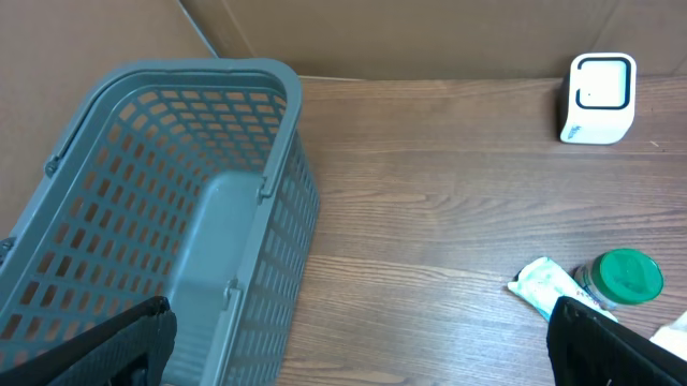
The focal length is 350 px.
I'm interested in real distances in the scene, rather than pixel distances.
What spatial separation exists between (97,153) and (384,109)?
0.484 meters

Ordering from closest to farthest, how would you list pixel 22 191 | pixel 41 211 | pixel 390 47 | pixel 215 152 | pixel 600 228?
1. pixel 41 211
2. pixel 22 191
3. pixel 600 228
4. pixel 215 152
5. pixel 390 47

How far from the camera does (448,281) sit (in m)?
0.535

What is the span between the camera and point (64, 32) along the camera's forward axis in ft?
1.618

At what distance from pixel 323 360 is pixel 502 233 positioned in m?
0.341

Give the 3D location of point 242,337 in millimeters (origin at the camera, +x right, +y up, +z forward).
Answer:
(-103, -144, 349)

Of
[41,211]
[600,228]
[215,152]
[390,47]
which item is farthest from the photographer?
[390,47]

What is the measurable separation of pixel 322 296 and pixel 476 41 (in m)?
0.519

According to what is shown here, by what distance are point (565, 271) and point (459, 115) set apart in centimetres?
32.1

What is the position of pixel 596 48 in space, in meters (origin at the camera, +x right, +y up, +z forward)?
(0.423, 0.244, 0.580)

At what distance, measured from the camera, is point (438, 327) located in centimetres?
51.2

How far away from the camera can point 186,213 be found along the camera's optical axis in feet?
2.062

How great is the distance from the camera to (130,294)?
529 mm

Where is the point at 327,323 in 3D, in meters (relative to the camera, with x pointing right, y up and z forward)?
(-0.026, -0.203, 0.545)

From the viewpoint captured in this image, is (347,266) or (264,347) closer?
(264,347)

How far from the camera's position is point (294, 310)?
1.809 feet

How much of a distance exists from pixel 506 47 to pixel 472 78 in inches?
3.39

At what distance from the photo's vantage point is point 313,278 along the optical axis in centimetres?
58.0

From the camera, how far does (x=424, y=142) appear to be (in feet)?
2.114

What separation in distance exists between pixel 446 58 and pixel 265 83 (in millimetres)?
404

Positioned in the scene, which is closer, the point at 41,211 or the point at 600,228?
the point at 41,211

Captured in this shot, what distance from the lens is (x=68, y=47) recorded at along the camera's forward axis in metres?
0.500

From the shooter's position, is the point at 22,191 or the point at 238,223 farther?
the point at 238,223
